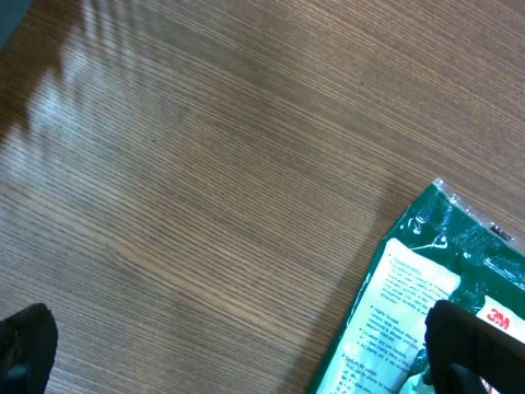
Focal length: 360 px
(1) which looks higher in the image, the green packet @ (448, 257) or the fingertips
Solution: the green packet @ (448, 257)
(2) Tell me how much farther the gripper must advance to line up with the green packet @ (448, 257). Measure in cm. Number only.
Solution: 11.8
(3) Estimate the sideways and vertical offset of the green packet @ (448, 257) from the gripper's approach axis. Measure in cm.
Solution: 13.4 to the right, 6.3 down
